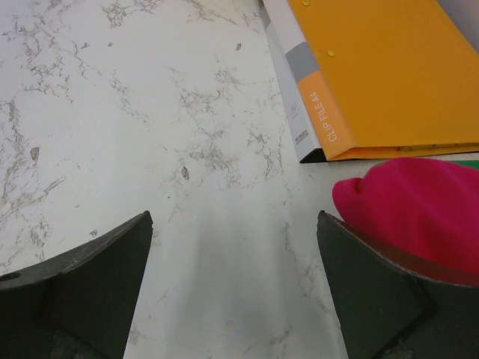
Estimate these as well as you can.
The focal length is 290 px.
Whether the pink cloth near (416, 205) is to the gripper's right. yes
